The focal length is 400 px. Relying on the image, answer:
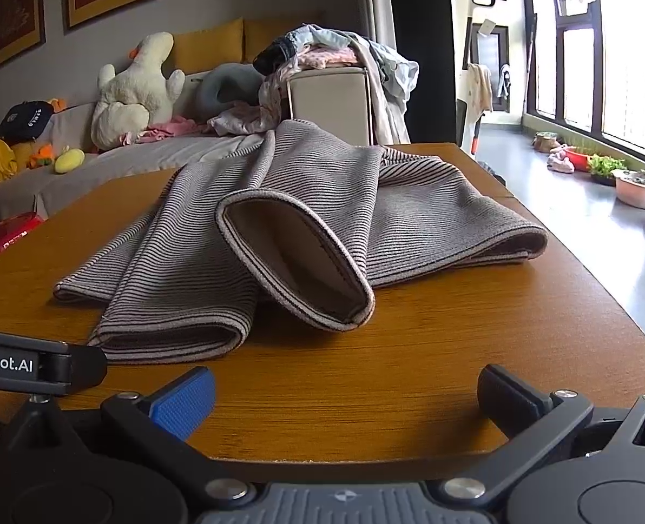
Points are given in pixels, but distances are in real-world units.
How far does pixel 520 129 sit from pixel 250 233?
4450 mm

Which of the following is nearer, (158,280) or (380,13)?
(158,280)

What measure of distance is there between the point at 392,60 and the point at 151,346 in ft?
4.496

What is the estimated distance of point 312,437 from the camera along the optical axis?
13.7 cm

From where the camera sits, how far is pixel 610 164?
2060 mm

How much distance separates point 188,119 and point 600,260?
6.020 feet

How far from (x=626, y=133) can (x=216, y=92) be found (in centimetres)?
269.4

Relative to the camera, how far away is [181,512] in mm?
47

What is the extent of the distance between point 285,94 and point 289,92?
2.65 inches

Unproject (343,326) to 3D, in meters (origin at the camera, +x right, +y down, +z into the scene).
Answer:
(0.009, 0.029, 0.177)

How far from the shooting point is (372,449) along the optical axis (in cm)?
13.0

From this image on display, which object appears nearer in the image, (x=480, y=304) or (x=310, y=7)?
(x=480, y=304)

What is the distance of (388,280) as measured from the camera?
0.225 m

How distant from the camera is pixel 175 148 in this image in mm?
1334

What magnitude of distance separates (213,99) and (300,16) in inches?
24.12

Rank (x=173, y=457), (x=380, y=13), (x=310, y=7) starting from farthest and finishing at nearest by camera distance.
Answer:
(x=310, y=7) > (x=380, y=13) > (x=173, y=457)

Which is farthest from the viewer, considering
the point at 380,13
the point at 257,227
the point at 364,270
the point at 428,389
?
the point at 380,13

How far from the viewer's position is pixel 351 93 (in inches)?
44.29

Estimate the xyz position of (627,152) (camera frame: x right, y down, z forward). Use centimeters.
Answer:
(205.8, -77.7, 208.1)

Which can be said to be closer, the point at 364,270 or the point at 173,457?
the point at 173,457

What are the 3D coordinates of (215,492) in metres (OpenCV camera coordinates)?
(-0.017, 0.036, 0.054)

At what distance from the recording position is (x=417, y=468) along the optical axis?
11.5cm

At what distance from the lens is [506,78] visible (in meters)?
3.679
